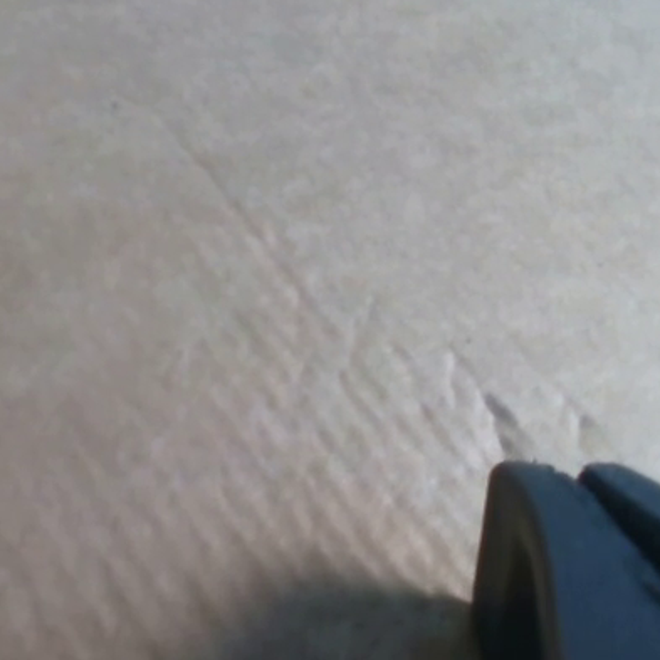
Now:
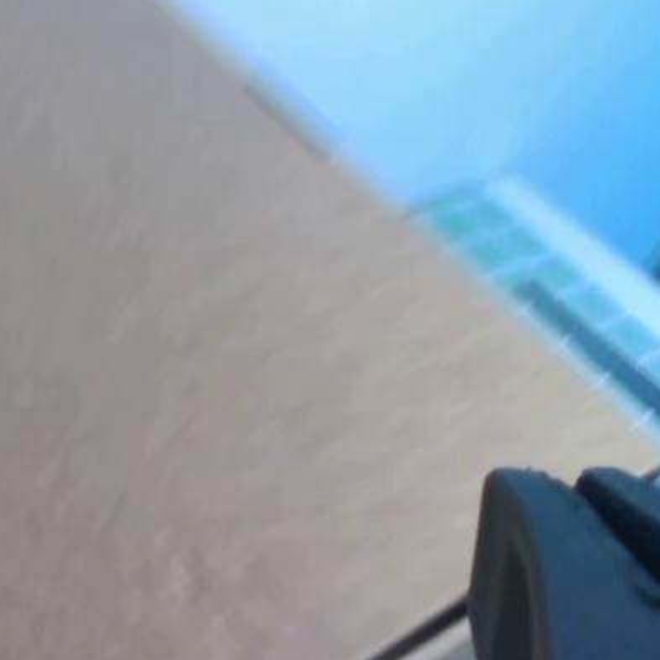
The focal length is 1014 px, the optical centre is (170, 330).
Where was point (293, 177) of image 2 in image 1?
out of view
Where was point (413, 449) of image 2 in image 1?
out of view
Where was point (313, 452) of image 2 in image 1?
[632, 262]
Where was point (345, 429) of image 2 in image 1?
out of view
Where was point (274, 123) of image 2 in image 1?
out of view
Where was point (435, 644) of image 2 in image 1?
out of view
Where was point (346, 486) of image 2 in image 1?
out of view
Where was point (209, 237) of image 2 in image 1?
out of view
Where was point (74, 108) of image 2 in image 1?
out of view
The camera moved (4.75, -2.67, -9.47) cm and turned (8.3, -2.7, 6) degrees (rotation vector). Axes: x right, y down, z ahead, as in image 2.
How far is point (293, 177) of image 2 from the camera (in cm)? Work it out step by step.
Same point in image 1: out of view, so can't triangulate
Estimated depth ≈ 34.6 cm
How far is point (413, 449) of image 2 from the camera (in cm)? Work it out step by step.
Same point in image 1: out of view, so can't triangulate
Estimated depth ≈ 26.9 cm
